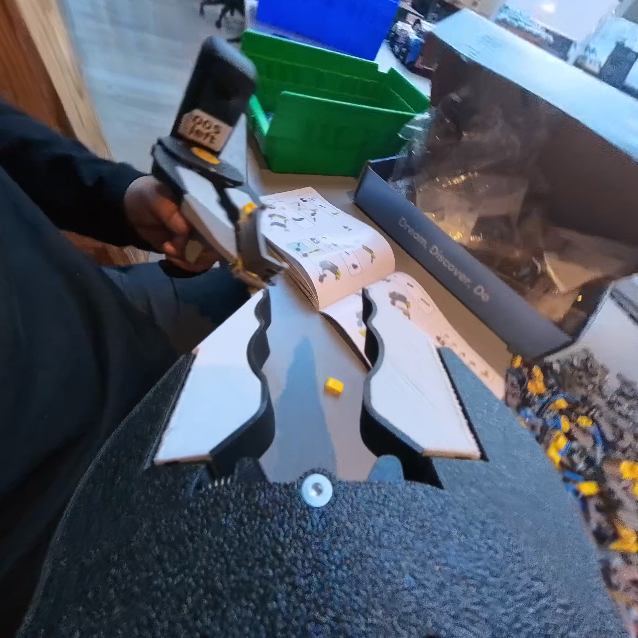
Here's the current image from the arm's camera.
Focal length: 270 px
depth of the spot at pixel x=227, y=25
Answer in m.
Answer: Roughly 2.799 m
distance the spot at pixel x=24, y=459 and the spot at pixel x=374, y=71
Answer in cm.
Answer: Roughly 68.7 cm
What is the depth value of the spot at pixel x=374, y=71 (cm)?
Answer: Roughly 49.7 cm
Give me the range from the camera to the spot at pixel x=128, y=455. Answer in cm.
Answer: Roughly 6.1 cm
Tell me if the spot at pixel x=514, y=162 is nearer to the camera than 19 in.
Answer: Yes
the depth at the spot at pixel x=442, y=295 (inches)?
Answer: Roughly 13.5 in
